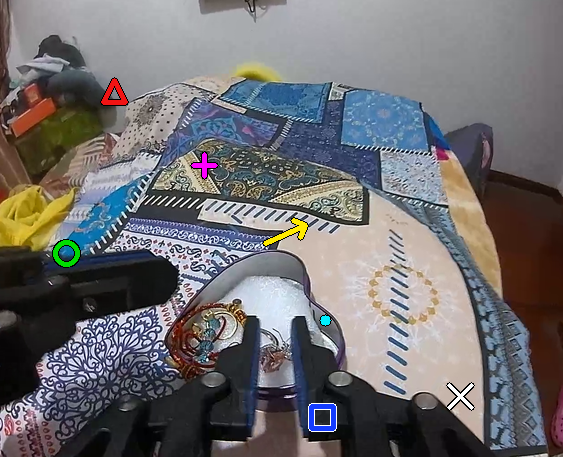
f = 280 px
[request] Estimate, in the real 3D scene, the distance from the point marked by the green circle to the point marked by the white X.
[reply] 36.0 cm
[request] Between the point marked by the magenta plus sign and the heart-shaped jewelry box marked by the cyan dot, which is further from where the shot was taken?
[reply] the point marked by the magenta plus sign
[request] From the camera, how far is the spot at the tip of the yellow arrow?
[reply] 24.9 cm
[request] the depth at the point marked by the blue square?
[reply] 6.2 cm
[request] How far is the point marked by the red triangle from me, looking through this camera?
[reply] 133.7 cm
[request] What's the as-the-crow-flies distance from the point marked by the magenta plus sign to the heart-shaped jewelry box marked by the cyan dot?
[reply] 23.3 cm
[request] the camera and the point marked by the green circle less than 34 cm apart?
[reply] yes
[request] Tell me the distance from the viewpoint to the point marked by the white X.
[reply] 11.7 cm
